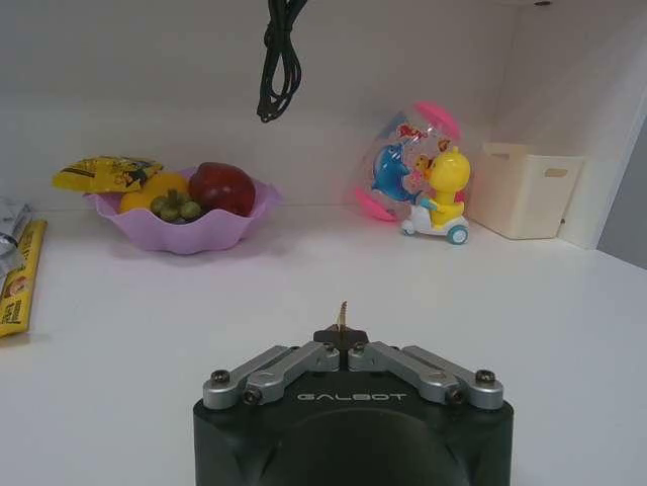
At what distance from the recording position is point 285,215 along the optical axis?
0.58 meters

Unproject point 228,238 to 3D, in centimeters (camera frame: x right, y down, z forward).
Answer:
(-9.8, -0.9, 43.3)

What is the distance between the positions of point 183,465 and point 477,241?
1.535 feet

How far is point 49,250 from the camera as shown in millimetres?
410

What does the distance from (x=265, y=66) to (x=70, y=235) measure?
0.31 m

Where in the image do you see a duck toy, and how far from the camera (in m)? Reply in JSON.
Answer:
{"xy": [440, 193], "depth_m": 0.520}

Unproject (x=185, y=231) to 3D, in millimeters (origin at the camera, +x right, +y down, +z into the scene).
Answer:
(-132, -15, 392)

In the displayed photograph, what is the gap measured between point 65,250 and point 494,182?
0.56 m

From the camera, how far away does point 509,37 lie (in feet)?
2.11

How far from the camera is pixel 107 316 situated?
31.3 centimetres

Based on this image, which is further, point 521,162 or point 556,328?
point 521,162

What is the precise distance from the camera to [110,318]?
310mm

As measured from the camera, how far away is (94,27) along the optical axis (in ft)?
1.52

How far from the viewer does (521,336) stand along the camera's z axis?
0.34 metres

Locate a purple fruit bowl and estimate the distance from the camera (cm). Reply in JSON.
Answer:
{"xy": [184, 236], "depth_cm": 39.7}

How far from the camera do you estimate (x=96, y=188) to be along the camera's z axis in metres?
0.43

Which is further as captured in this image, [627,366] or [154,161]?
[154,161]

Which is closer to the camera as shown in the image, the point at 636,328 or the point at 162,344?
the point at 162,344

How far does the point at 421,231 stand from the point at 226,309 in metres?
0.30
